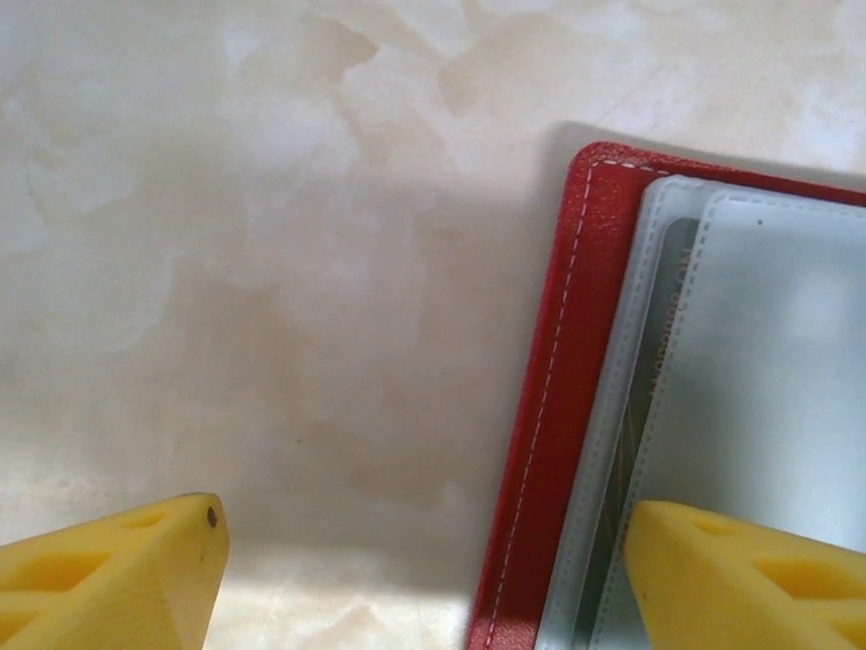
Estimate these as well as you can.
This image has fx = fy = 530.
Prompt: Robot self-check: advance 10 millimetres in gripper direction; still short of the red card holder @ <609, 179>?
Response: yes

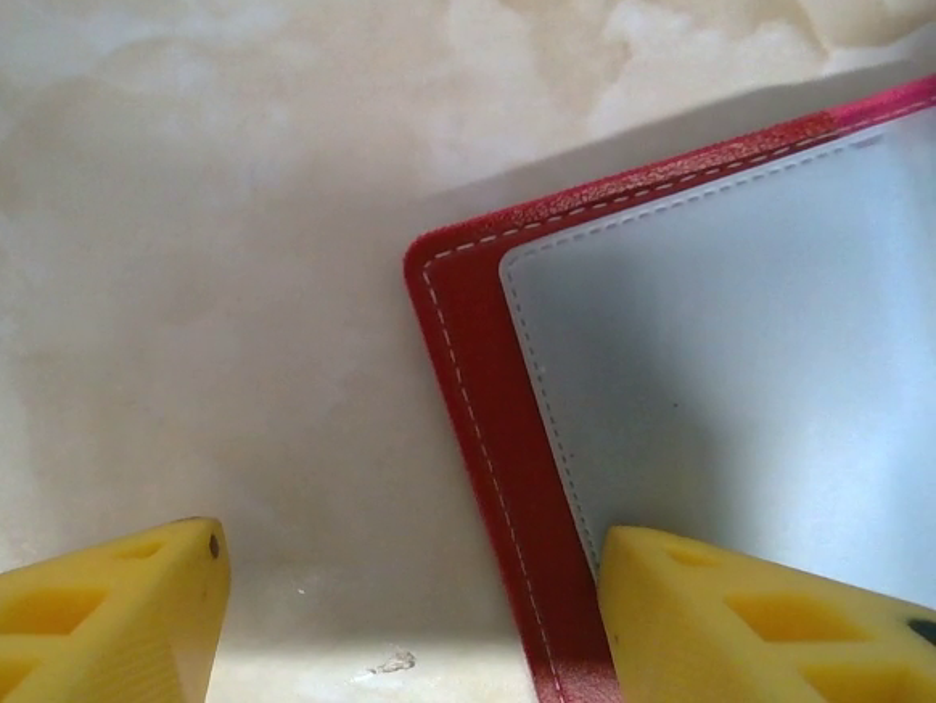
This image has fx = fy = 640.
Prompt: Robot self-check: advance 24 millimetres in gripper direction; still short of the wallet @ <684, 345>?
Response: no

